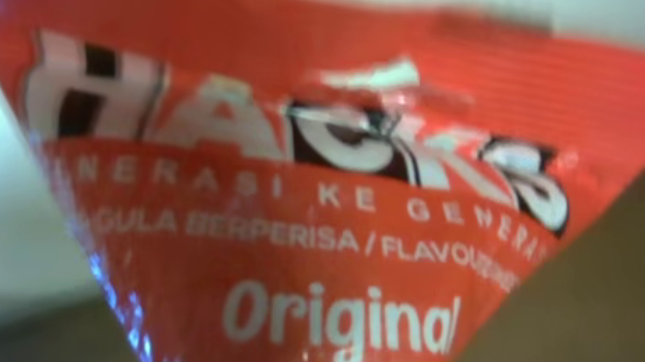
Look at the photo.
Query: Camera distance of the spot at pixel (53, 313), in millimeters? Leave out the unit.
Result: 318
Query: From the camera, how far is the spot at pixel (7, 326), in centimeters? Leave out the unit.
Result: 31
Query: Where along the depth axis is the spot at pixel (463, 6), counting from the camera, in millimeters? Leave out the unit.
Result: 231
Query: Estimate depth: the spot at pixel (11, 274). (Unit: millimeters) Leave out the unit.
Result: 282
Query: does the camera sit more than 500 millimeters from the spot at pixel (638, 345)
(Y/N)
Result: N
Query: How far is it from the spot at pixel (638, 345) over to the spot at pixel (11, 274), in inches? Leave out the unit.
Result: 15
